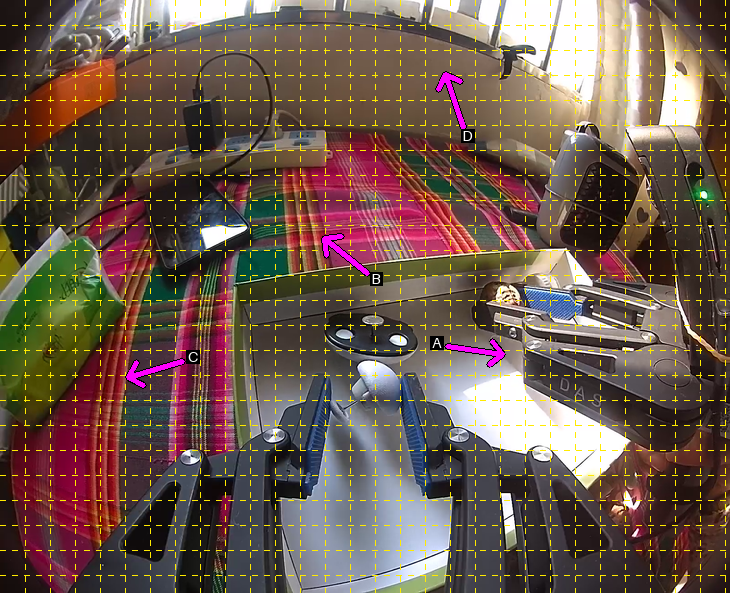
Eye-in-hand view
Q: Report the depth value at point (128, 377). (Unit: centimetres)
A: Approximately 12 centimetres
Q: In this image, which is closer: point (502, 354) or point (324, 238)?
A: Point (502, 354)
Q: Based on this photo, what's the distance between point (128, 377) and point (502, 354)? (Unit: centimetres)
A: Approximately 23 centimetres
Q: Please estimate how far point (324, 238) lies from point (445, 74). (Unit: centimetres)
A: Approximately 41 centimetres
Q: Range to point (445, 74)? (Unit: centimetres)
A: Approximately 34 centimetres
